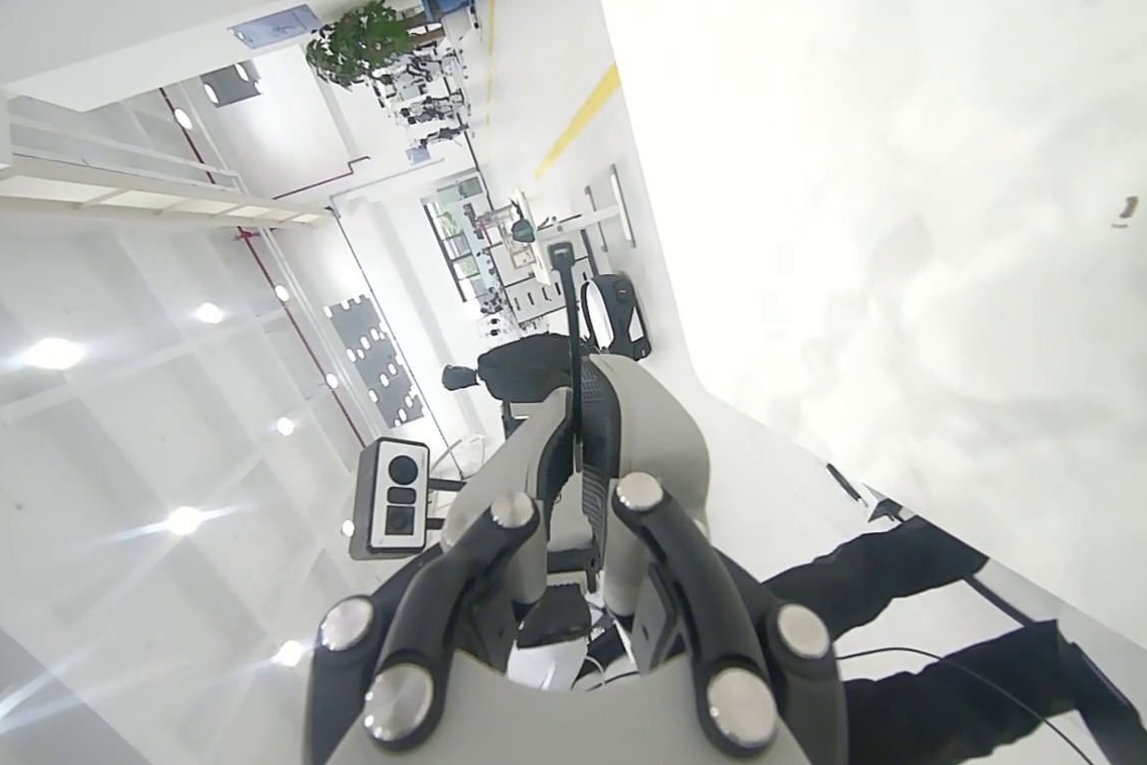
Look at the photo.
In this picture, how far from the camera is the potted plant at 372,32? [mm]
4343 millimetres
